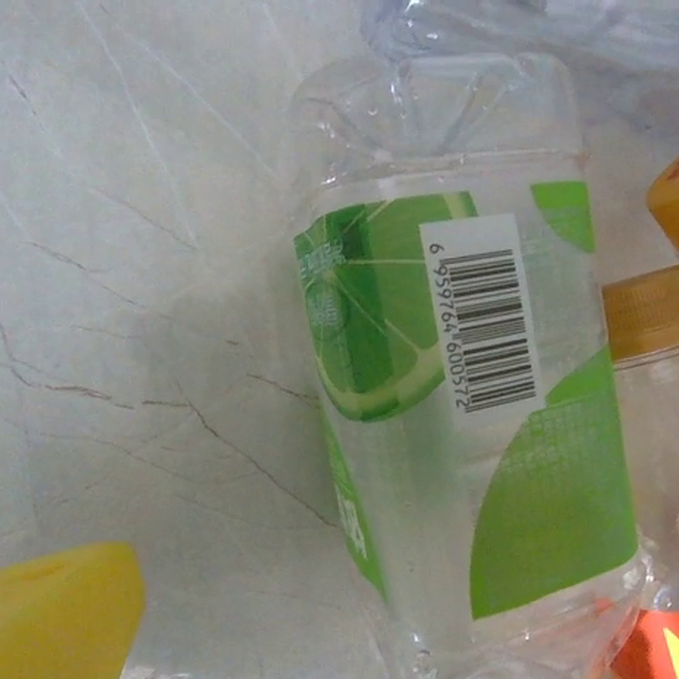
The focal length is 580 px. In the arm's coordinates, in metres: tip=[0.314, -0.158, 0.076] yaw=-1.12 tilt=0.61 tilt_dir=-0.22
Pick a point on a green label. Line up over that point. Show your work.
Green label: pixel (462, 426)
Where the gripper would land: (413, 559)
Gap right in the picture ~ 0.007 m
Gap up in the picture ~ 0.023 m
Picture right, in the arm's axes = (cos(yaw), sin(yaw)) = (cos(-1.12), sin(-1.12)) = (0.436, -0.900)
Picture up, in the arm's axes = (-sin(yaw), cos(yaw)) = (0.900, 0.436)
Move = gap right * picture right + gap up * picture up = 0.007 * (0.436, -0.900) + 0.023 * (0.900, 0.436) = (0.024, 0.004) m
Target = tip + move = (0.314, -0.158) + (0.024, 0.004) = (0.338, -0.154) m
Length of the move = sqrt(0.024**2 + 0.004**2) = 0.024 m
Lined up already (within 0.02 m)? 0.024 >= 0.02, so no
